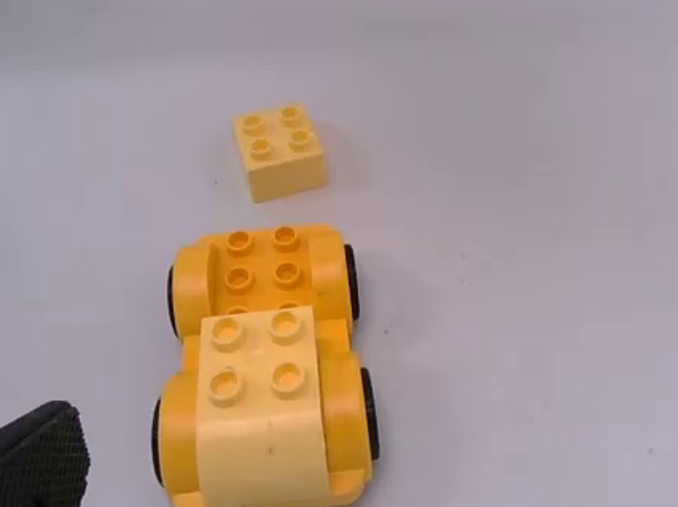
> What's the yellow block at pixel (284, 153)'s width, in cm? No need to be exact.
3 centimetres.
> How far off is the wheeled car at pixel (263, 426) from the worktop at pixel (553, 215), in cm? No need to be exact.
15 centimetres.
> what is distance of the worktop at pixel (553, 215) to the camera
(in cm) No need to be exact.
26 centimetres.
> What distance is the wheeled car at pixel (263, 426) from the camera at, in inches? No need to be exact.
6 inches.
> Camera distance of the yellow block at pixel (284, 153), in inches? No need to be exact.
10 inches.
